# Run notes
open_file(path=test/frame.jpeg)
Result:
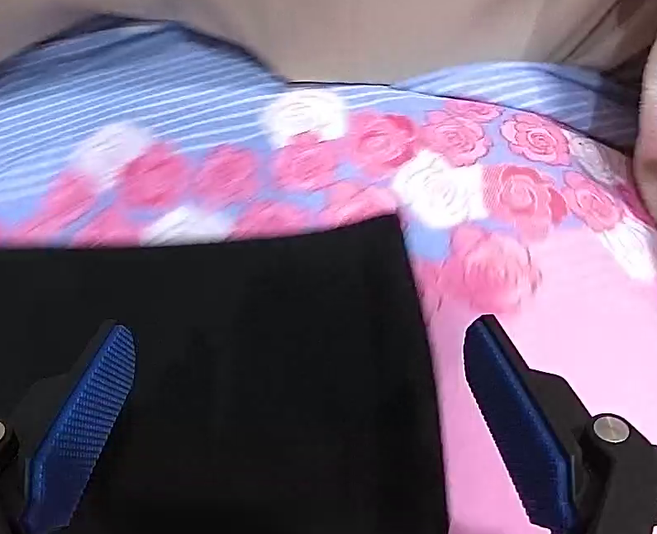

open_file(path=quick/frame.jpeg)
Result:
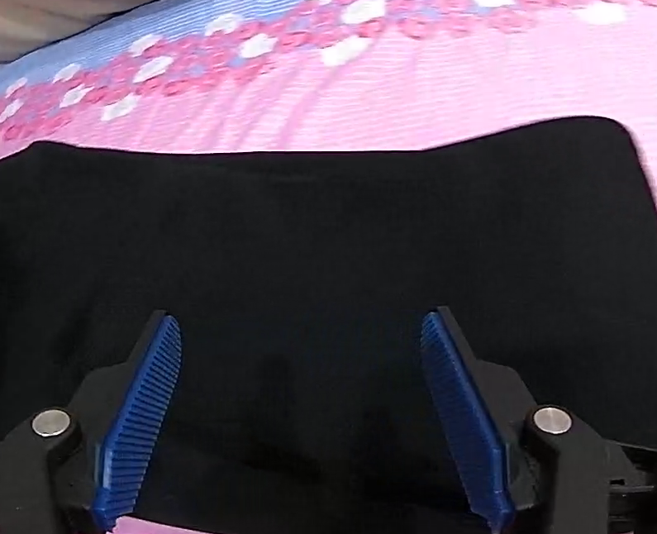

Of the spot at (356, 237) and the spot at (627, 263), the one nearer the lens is the spot at (627, 263).
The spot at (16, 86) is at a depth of fifty-one centimetres.
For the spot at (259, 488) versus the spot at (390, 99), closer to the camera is the spot at (259, 488).
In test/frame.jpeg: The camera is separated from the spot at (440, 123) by twenty-four centimetres.
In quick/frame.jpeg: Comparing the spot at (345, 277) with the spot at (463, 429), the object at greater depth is the spot at (345, 277).
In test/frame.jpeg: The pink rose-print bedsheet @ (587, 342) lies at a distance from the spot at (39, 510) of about nineteen centimetres.
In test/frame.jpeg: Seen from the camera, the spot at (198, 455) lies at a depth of seventeen centimetres.
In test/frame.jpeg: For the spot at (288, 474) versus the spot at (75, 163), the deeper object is the spot at (75, 163).
